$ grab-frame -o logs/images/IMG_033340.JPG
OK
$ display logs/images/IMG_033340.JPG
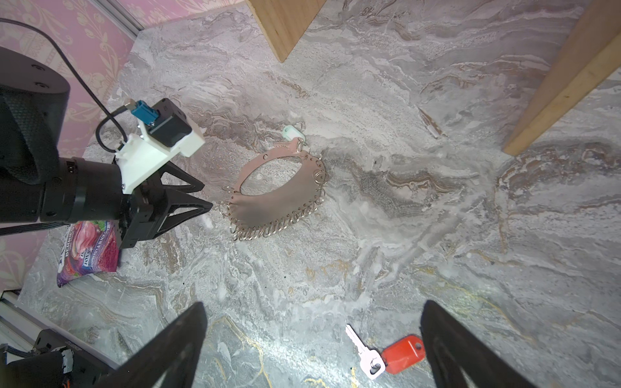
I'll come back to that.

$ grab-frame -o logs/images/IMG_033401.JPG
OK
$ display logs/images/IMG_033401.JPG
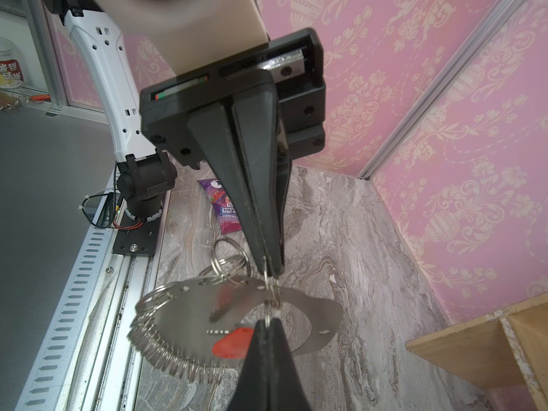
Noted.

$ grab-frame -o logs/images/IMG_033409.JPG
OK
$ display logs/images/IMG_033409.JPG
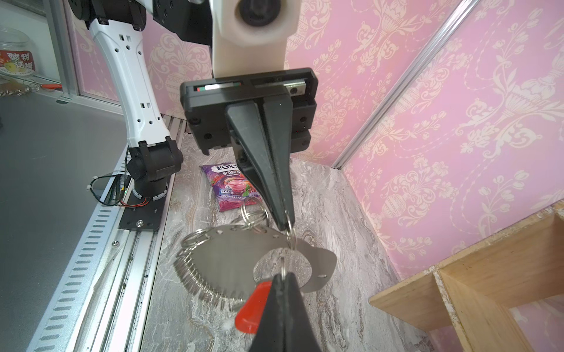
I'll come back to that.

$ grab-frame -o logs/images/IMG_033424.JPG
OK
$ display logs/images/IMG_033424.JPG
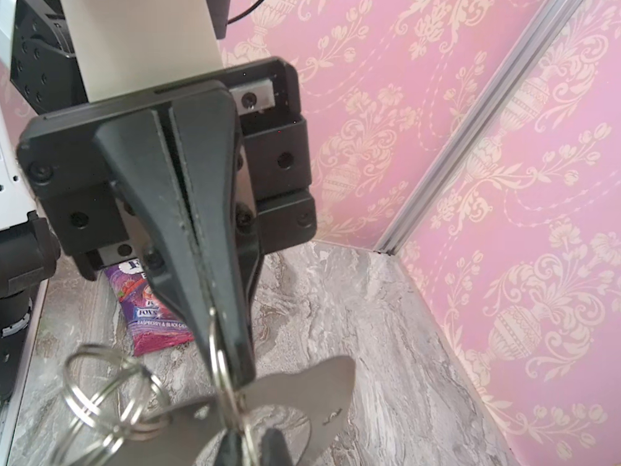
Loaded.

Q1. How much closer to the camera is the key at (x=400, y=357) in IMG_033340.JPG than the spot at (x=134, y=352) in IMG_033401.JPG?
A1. 12cm.

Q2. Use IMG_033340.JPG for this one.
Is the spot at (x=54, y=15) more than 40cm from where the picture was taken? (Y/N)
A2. Y.

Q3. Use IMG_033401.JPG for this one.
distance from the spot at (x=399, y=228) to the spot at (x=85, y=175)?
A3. 91cm.

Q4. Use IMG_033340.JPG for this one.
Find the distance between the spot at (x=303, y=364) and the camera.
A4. 26cm.

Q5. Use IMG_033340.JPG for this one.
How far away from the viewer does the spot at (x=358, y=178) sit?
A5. 30cm.

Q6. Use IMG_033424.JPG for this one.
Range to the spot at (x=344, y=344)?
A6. 73cm.

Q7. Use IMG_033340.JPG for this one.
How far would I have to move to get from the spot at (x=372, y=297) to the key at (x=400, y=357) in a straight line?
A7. 6cm.

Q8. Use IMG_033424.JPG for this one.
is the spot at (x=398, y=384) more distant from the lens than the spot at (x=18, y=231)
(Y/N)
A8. Y.

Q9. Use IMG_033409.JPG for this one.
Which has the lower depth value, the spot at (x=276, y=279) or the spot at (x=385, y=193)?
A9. The spot at (x=276, y=279).

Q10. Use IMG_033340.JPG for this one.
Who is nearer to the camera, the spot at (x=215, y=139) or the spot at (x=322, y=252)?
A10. The spot at (x=322, y=252).

